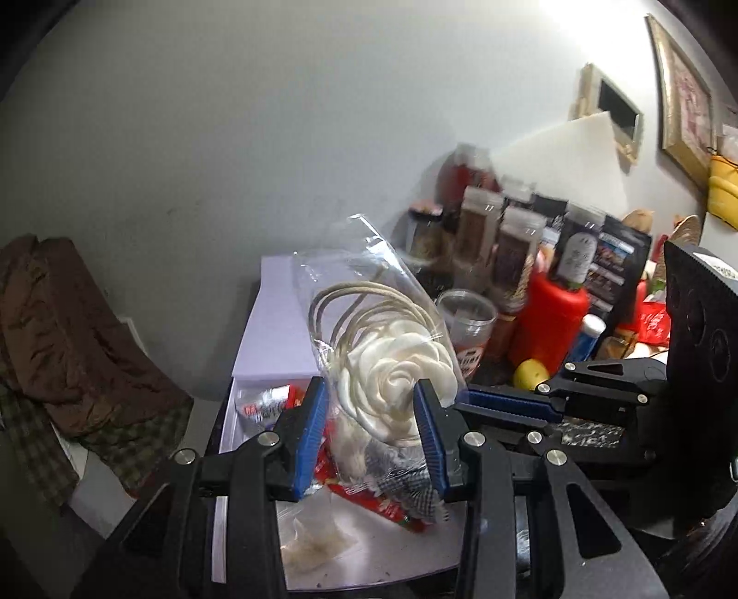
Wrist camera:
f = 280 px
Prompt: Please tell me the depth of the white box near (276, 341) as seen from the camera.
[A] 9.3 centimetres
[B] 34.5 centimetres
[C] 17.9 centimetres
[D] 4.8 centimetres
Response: B

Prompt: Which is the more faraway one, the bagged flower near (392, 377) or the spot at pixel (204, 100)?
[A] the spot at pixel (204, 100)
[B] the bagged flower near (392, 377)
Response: A

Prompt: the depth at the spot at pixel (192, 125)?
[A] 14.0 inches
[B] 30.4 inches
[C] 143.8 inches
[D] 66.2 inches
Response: A

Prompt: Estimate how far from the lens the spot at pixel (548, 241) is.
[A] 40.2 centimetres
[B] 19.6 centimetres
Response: A

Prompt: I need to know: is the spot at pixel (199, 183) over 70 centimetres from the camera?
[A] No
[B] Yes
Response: A

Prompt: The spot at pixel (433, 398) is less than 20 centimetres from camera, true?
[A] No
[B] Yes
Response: B

